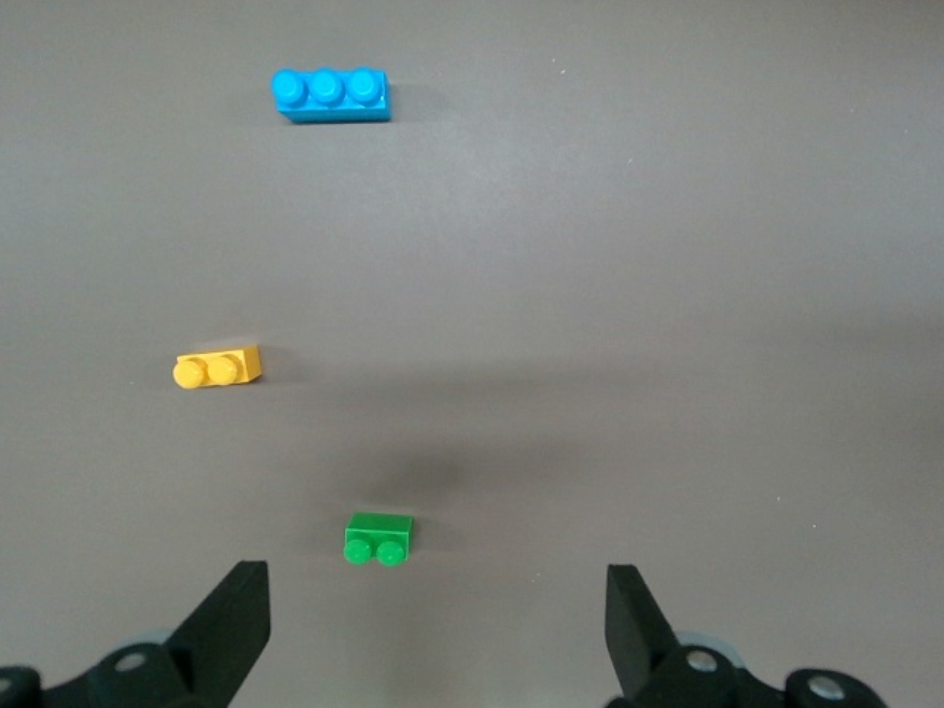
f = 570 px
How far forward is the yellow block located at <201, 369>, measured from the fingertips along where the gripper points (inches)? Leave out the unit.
14.0

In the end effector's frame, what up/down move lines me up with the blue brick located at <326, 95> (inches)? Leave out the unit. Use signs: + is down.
-10.1

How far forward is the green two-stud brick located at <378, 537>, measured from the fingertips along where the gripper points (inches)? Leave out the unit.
15.2

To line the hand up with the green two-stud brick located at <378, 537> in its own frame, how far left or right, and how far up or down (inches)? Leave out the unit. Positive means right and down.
[-3.4, 5.8]

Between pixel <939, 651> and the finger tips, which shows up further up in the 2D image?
the finger tips

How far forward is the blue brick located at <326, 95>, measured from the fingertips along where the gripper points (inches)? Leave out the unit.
13.4

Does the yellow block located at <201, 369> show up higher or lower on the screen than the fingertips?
higher

